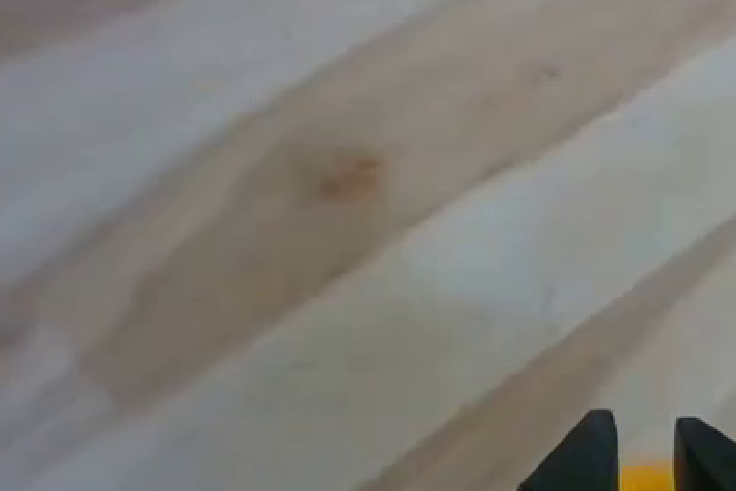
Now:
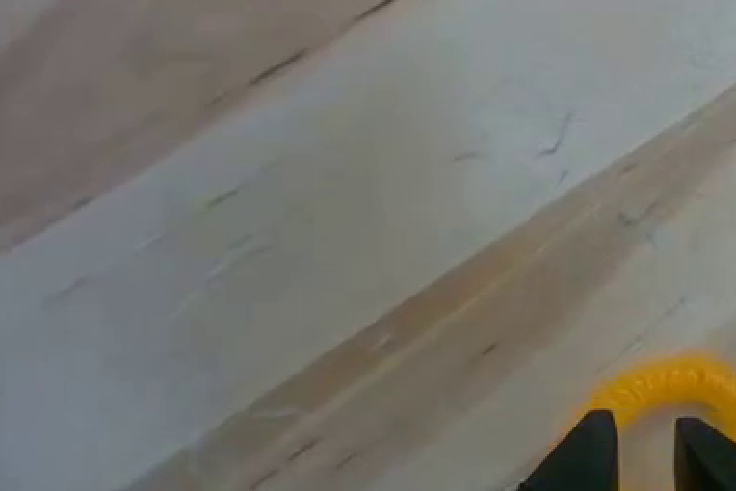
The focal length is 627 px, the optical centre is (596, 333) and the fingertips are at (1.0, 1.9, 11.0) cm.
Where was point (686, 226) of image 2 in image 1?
[648, 361]
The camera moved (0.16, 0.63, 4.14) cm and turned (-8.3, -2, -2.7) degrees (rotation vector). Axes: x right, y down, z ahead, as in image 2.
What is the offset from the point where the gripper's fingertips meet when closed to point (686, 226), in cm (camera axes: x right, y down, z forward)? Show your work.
In image 1: (648, 361)
Lens distortion: small
Corrected for the turn = (648, 361) rotated by (8.3, 2, 2.7) degrees = (671, 273)
Parallax in y = 273 − 226 = 47 px
Pixels from centre = 273 − 333 = -60 px
Depth = (focal length × move down − pixels from centre × move ahead) ÷ parallax = (627 × 0.63 − (-60) × 4.14) ÷ 47 = (395.01 − (-248.4)) ÷ 47 = 643.41 ÷ 47 = 13.7 cm
Right of the camera = (x − centre x) × depth ÷ focal length = (686 − 596) × 13.7 ÷ 627 = 2.0 cm
Down from the camera = (y − centre y) × depth ÷ focal length = (226 − 333) × 13.7 ÷ 627 = -2.3 cm
From the fingertips = (right, down, depth) − fingertips = (2.0, -2.3, 13.7) − (1.0, 1.9, 11.0) = (1.0, -4.2, 2.7) cm
Between the fingers? no
